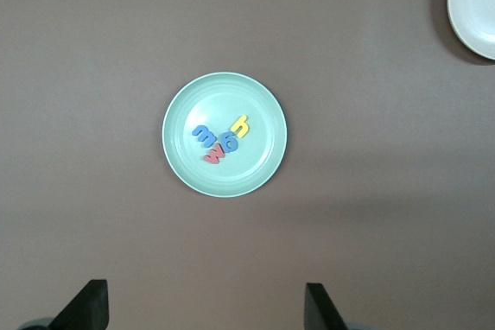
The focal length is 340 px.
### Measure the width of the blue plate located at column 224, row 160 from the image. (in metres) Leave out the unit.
0.20

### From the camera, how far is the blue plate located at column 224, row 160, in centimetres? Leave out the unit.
56

